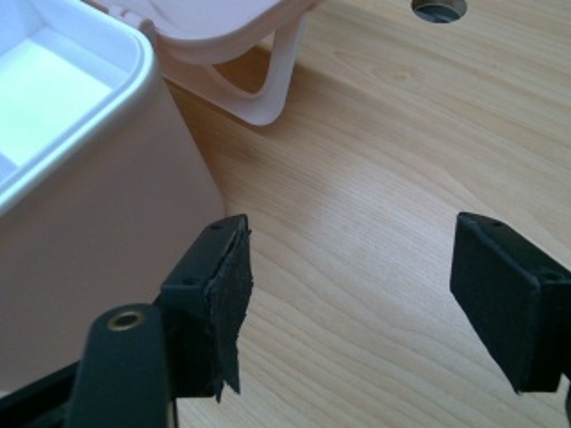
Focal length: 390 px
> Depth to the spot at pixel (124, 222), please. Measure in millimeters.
roughly 184 mm
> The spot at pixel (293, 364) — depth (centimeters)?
roughly 21.9 cm
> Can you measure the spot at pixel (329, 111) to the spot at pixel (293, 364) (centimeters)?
roughly 18.6 cm
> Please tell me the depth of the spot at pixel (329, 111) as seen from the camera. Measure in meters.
roughly 0.300 m
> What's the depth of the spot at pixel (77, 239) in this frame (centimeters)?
roughly 16.7 cm
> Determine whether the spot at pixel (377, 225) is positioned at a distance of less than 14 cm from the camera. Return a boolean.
false
